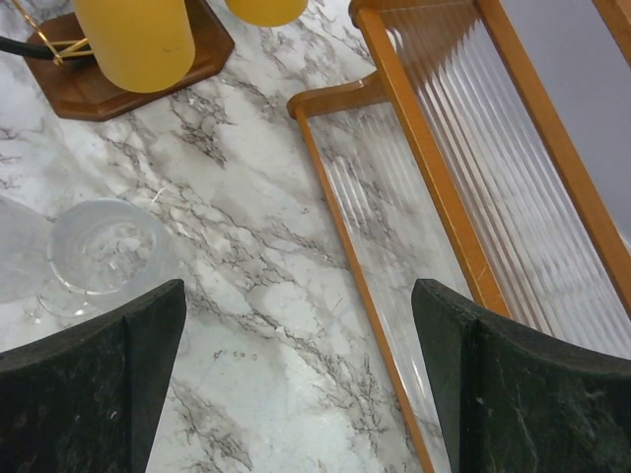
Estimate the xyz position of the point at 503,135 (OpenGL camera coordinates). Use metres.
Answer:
(0.236, 0.131, -0.490)

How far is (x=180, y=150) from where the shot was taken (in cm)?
43.2

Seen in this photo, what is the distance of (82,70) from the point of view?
41.8 centimetres

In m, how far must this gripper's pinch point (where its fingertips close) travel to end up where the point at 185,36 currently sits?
0.26

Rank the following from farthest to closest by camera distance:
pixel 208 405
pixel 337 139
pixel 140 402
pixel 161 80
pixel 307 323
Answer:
pixel 337 139, pixel 307 323, pixel 208 405, pixel 161 80, pixel 140 402

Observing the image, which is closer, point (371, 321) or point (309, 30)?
point (371, 321)

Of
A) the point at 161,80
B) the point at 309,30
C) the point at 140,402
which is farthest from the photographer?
the point at 309,30

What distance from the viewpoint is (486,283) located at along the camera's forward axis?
0.28 metres

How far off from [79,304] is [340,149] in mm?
325

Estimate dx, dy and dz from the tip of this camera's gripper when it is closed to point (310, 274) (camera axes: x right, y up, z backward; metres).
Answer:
(-0.001, -0.021, -0.271)

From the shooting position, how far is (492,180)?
48.3cm

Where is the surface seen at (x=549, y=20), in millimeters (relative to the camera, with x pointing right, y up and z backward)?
(262, 246, -432)

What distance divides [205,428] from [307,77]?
1.353 ft

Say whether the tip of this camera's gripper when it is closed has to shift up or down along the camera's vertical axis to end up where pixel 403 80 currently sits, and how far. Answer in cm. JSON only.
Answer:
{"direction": "up", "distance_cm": 14.7}

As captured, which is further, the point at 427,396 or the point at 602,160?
the point at 602,160

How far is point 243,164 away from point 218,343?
0.20 m

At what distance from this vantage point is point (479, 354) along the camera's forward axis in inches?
3.61

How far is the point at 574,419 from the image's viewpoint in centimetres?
6.0

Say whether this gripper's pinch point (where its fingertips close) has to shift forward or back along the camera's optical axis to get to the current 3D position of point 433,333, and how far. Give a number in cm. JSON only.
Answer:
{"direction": "back", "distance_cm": 2.4}

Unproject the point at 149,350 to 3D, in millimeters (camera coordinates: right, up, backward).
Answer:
(-49, -33, -114)

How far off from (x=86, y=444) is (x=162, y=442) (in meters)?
0.32

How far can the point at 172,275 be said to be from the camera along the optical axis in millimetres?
393

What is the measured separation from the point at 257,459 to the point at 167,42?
0.37 m

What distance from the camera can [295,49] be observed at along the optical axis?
497 mm

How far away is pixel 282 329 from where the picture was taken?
0.40 meters

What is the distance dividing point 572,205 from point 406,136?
15.8 cm
